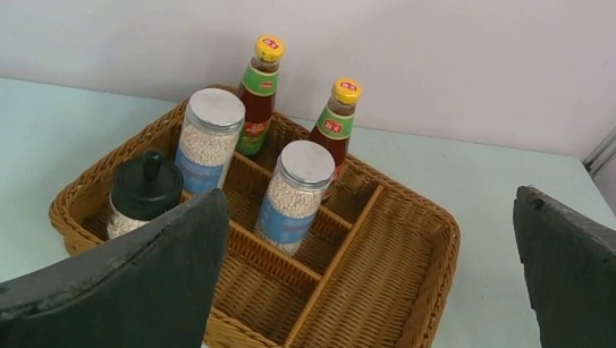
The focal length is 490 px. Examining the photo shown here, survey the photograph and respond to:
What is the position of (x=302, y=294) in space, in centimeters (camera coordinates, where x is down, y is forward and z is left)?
(13.4, 56.3, 0.4)

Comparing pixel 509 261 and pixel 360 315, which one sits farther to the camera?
pixel 509 261

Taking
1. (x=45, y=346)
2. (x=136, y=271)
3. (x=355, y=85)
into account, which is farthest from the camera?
(x=355, y=85)

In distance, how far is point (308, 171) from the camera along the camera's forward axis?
0.49 meters

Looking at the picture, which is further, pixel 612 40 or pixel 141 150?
pixel 612 40

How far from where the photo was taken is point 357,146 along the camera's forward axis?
77.7cm

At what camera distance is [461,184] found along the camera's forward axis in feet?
2.57

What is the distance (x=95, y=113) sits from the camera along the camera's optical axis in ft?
2.22

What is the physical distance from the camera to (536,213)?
123mm

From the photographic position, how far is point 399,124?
0.82m

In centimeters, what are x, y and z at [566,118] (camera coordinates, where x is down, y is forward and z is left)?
(-10.4, 85.5, -48.7)

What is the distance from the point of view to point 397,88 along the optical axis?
2.502ft

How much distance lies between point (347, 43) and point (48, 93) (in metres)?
0.40

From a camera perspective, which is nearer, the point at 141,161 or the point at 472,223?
the point at 141,161

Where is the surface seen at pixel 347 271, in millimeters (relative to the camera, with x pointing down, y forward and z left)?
(119, 608, -51)

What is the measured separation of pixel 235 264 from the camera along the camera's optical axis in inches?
22.66

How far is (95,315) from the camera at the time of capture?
86 mm

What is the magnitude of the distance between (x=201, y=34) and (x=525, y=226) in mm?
600

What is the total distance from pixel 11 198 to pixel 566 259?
596 mm

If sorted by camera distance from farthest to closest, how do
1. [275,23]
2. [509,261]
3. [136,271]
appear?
[509,261], [275,23], [136,271]

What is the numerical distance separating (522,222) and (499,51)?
66.9cm

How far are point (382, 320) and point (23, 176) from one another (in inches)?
17.22

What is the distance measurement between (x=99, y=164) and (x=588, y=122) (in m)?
0.83
